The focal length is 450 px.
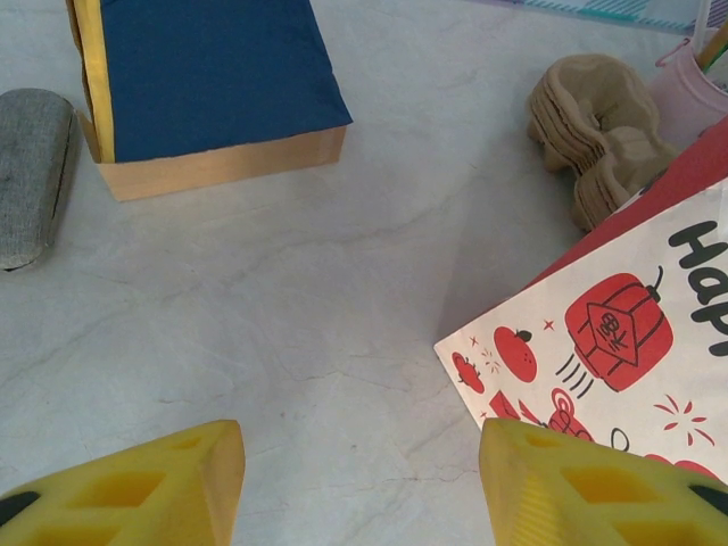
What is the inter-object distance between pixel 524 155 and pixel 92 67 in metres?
0.434

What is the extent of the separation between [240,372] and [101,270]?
0.142 metres

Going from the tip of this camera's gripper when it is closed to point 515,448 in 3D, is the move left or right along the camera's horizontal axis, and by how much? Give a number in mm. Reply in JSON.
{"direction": "right", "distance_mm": 26}

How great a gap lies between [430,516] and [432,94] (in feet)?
1.372

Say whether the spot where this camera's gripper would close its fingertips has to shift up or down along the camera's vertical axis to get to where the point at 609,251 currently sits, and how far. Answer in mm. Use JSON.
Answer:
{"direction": "up", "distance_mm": 45}

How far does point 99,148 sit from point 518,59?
477mm

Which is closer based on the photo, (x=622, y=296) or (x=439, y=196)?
(x=622, y=296)

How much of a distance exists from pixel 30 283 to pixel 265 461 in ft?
0.758

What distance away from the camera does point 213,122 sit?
39.0 centimetres

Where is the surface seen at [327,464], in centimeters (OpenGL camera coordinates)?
(-2.3, -14.5, -33.9)

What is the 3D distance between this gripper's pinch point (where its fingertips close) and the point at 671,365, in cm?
15.1

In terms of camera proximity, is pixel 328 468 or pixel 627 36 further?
pixel 627 36

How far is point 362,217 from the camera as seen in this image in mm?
424

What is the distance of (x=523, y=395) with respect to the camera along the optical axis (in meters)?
0.287

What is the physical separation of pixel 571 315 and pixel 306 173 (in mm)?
285

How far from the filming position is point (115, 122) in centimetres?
37.9

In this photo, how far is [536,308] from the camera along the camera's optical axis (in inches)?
9.77

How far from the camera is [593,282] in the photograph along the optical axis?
206 millimetres

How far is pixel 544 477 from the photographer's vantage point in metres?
0.066

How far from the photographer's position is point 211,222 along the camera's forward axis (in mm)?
395

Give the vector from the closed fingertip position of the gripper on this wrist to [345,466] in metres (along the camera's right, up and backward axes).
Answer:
(-0.010, -0.112, -0.248)

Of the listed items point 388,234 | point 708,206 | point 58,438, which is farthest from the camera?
point 388,234

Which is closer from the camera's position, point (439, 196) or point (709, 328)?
point (709, 328)

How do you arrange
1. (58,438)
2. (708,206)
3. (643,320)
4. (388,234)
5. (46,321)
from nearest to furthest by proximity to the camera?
(708,206)
(643,320)
(58,438)
(46,321)
(388,234)

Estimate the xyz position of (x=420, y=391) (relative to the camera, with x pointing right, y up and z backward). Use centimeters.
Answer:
(5.2, -9.8, -37.3)

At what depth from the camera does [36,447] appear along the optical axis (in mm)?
309

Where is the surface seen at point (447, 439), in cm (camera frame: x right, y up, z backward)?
(7.3, -13.4, -36.2)
